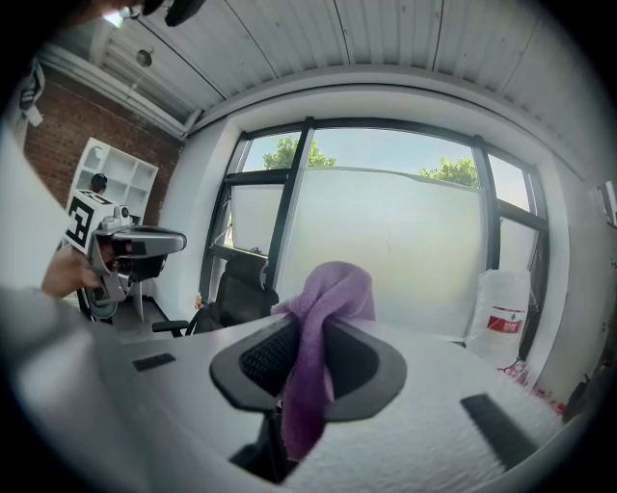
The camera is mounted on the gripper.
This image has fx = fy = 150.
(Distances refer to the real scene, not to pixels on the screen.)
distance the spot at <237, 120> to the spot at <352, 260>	2.05 m.
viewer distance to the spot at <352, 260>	1.09 m.
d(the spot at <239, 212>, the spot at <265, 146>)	0.86 m.
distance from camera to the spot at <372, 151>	1.16 m.
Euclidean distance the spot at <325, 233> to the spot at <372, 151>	0.88 m.
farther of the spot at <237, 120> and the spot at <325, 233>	The spot at <237, 120>.
